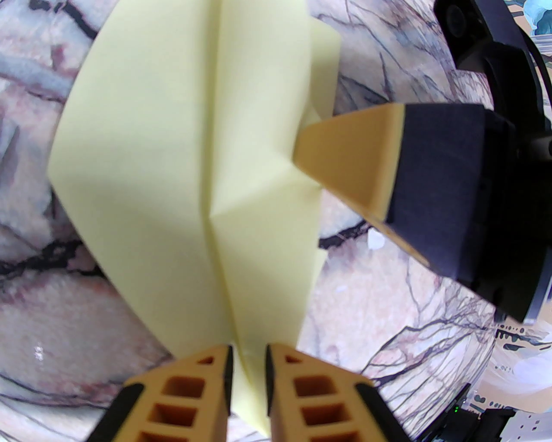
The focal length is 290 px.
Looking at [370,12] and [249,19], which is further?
[370,12]

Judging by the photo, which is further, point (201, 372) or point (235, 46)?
point (235, 46)

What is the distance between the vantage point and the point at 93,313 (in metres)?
0.08

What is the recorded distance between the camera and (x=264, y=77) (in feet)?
0.32

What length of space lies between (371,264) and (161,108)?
0.391ft

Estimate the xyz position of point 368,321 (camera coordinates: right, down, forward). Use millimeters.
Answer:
(64, 59, 138)

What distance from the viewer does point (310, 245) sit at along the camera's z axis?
0.11 meters

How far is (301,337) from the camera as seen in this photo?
4.57 inches

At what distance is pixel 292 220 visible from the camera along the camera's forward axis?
0.340 feet

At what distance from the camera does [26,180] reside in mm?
66

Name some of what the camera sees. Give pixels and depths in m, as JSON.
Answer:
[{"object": "paper plane", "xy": [172, 173], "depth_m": 0.087}]

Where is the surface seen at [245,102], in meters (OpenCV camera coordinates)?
(-0.002, -0.038, 0.094)

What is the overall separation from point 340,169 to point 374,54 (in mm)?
104

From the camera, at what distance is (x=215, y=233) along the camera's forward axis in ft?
0.30

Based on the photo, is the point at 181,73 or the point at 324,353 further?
the point at 324,353

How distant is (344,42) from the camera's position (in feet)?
0.41

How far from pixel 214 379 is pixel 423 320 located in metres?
0.18

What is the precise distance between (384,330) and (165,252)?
0.14 metres
